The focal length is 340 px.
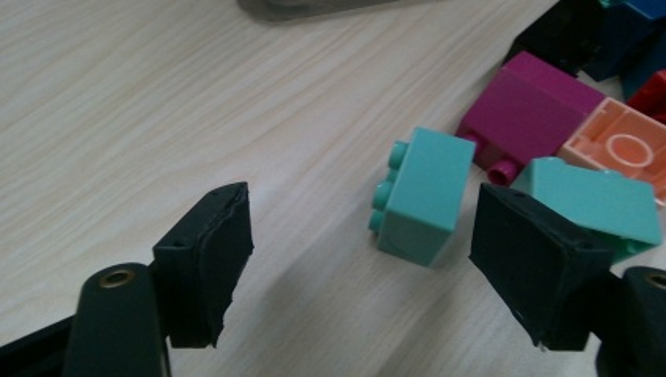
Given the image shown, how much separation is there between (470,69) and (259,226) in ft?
0.408

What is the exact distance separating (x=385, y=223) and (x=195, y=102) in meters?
0.111

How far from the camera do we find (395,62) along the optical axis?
17.0 centimetres

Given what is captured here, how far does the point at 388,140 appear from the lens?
0.146 metres

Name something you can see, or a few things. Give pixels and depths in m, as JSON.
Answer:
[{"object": "peach brick", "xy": [624, 145], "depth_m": 0.115}, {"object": "teal brick", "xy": [420, 195], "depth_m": 0.099}, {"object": "magenta brick", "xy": [536, 110], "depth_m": 0.115}]

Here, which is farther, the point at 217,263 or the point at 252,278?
the point at 252,278

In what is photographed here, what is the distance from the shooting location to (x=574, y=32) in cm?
13.1

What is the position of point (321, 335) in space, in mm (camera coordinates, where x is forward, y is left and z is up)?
(108, 4, -47)

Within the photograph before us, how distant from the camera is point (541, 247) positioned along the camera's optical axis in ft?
0.220

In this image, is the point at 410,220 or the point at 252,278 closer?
the point at 410,220

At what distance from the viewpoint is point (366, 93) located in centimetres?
15.9

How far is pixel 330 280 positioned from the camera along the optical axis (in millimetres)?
117

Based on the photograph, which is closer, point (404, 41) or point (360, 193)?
point (360, 193)

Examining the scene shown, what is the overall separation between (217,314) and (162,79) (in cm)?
13.9

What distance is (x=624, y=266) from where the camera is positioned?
0.114 m

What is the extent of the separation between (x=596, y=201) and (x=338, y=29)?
14.6 centimetres

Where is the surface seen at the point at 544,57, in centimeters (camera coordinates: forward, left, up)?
(12.5, -7.8, 4.9)

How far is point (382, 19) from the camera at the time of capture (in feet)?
0.613
